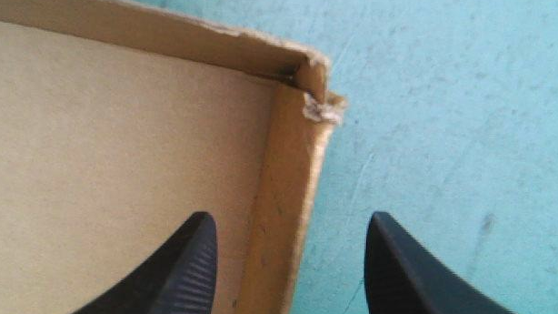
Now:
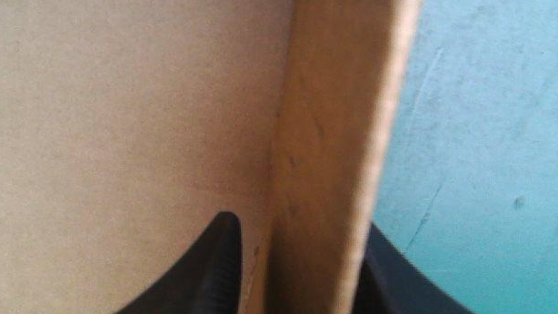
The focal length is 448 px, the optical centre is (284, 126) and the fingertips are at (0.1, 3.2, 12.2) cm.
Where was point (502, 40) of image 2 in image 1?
[413, 149]
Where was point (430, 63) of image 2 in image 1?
[364, 163]
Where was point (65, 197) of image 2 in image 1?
[90, 256]
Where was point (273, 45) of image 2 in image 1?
[253, 147]
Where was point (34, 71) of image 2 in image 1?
[78, 160]
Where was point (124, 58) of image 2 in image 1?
[146, 153]
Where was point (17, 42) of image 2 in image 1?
[68, 139]
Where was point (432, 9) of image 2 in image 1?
[364, 125]
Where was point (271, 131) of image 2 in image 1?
[250, 208]
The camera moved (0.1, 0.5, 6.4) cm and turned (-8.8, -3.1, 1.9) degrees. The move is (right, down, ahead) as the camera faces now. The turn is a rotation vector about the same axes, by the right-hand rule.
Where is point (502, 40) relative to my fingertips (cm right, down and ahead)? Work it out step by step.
Same point in image 1: (413, 149)
Lens distortion: small
Corrected for the turn = (413, 149) rotated by (8.8, 3.1, -1.9) degrees = (440, 75)
Disparity in x = 440 - 502 = -62 px
Pixels from centre = 440 - 284 = 156 px
Depth = (focal length * move right - pixels from centre * move ahead) / disparity = (448 * 0.1 - 156 * 6.4) / (-62) = (44.8 - 998.4) / (-62) = -953.6 / (-62) = 15.4 cm
Right of the camera = (x - centre x) * depth / focal length = (502 - 284) * 15.4 / 448 = 7.5 cm
Down from the camera = (y - centre y) * depth / focal length = (40 - 126) * 15.4 / 448 = -3.0 cm
Offset = (right, down, depth) - fingertips = (7.5, -3.0, 15.4) - (0.1, 3.2, 12.2) = (7.4, -6.2, 3.2) cm
If I closed now, would that point be between the fingertips? no
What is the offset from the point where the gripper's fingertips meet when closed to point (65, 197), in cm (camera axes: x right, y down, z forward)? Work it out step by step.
Same point in image 1: (90, 256)
Lens distortion: small
Corrected for the turn = (90, 256) rotated by (8.8, 3.1, -1.9) degrees = (127, 188)
Disparity in x = 127 - 65 = 62 px
Pixels from centre = 127 - 284 = -157 px
Depth = (focal length * move right - pixels from centre * move ahead) / disparity = (448 * 0.1 - (-157) * 6.4) / 62 = (44.8 - (-1004.8)) / 62 = 1049.6 / 62 = 16.9 cm
Right of the camera = (x - centre x) * depth / focal length = (65 - 284) * 16.9 / 448 = -8.3 cm
Down from the camera = (y - centre y) * depth / focal length = (197 - 126) * 16.9 / 448 = 2.7 cm
Offset = (right, down, depth) - fingertips = (-8.3, 2.7, 16.9) - (0.1, 3.2, 12.2) = (-8.4, -0.5, 4.7) cm
If I closed now, would that point be between the fingertips? no
